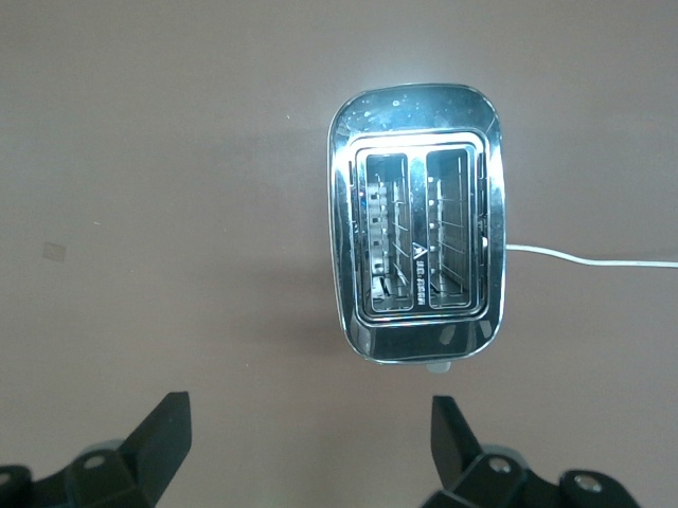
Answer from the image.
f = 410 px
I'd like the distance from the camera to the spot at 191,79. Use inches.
20 inches.
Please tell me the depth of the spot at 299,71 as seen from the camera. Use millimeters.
516 millimeters.
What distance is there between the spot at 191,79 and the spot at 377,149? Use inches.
12 inches.
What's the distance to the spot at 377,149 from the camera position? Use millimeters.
352 millimeters.
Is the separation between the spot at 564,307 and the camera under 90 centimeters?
Yes.
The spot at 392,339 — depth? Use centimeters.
38 centimeters.
